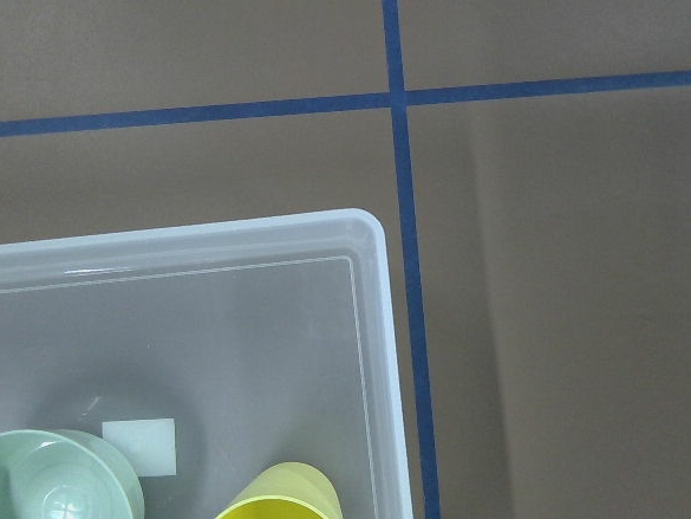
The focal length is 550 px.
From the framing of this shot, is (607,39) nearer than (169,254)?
No

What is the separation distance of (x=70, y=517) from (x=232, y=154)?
247mm

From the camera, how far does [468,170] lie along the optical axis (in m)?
0.352

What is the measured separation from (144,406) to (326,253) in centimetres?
14.8

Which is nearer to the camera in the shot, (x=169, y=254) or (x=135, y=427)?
(x=169, y=254)

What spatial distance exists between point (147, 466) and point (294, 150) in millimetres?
218

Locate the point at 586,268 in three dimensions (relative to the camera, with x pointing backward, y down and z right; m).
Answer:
(-0.348, 0.006, 0.154)

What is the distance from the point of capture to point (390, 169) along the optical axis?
35.2 cm

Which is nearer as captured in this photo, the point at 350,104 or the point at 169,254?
the point at 169,254

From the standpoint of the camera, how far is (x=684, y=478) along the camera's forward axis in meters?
0.341

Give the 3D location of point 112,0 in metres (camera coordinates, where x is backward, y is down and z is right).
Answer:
(-0.359, -0.169, -0.152)

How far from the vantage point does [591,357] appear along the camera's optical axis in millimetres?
345

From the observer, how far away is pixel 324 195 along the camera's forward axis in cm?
35.2

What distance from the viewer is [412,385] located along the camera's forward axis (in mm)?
344

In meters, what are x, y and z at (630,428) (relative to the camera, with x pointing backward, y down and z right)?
(-0.343, 0.106, 0.179)

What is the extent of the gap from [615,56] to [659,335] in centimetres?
18.3

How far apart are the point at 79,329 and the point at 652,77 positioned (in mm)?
401

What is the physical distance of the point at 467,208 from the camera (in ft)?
1.151

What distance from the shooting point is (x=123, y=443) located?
34.4 cm

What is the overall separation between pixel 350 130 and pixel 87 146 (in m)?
0.168

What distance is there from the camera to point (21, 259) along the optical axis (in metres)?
0.266
